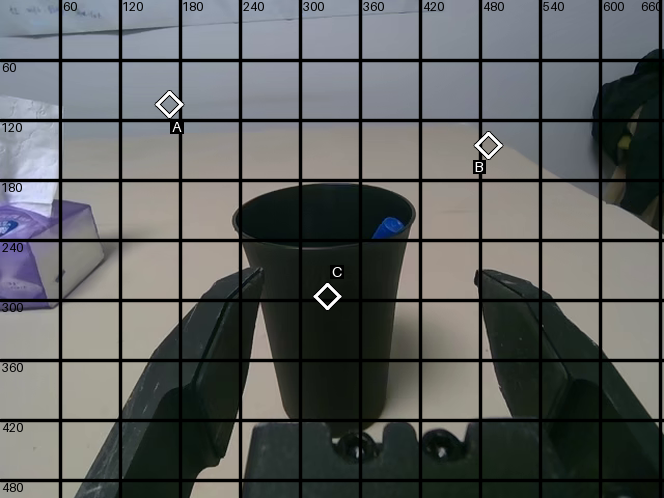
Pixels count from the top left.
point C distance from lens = 17 cm.
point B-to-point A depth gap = 58 cm.
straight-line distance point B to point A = 109 cm.
